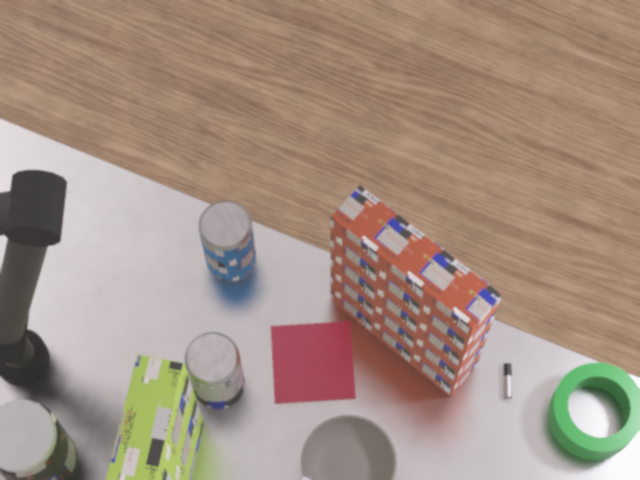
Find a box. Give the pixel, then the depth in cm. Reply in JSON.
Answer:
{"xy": [409, 291], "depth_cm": 160.4}

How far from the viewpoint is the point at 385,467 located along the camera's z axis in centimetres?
177.5

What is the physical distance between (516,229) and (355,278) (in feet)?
3.477

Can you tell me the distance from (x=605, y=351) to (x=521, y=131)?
1.508 ft

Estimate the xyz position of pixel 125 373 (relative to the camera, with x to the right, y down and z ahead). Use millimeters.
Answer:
(-246, 169, 1832)

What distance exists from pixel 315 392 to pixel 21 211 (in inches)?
23.90

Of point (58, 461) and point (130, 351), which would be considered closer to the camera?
point (58, 461)

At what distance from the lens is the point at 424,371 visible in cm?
181.3

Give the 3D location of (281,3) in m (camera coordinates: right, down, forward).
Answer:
(-0.077, -0.472, 2.892)

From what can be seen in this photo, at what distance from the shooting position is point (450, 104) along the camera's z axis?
2.810 meters

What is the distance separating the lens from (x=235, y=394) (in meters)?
1.780

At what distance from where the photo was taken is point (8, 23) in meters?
2.879

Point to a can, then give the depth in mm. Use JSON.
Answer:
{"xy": [215, 370], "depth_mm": 1706}

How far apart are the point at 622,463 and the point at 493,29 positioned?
50.57 inches

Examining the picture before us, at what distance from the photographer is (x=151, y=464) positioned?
4.981ft

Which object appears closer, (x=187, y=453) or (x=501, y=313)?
(x=187, y=453)

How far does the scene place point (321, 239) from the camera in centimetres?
271.2

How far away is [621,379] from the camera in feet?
5.827

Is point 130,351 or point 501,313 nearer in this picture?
point 130,351
